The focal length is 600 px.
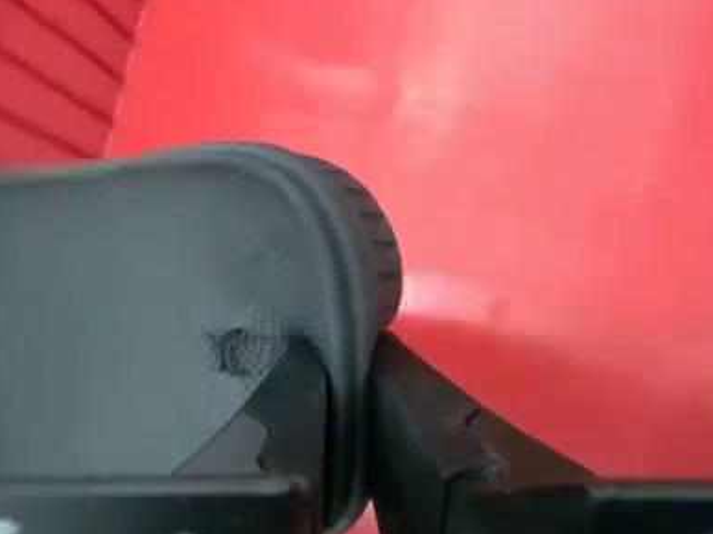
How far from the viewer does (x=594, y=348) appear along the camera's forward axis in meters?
0.313

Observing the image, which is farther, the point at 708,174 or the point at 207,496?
the point at 708,174

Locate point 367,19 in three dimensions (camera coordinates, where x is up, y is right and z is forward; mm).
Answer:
(157, 6, 379)

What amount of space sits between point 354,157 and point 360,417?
291 millimetres

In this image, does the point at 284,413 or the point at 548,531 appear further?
the point at 284,413

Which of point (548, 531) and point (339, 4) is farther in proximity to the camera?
point (339, 4)

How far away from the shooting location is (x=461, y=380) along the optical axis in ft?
1.075

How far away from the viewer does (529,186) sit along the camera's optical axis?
0.335 meters

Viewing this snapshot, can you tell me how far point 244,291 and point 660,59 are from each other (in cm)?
30.3

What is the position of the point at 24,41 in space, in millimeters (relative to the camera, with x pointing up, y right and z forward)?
(133, -195, 329)

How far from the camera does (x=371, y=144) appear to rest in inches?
14.36

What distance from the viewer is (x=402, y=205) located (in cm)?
35.4

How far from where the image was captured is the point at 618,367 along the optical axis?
1.013 ft

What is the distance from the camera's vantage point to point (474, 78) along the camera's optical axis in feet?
1.161

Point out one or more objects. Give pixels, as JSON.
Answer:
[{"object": "black slide", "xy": [50, 328]}]

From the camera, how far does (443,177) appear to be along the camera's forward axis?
349mm

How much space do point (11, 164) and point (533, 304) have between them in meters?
0.308

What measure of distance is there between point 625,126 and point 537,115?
4.4 centimetres
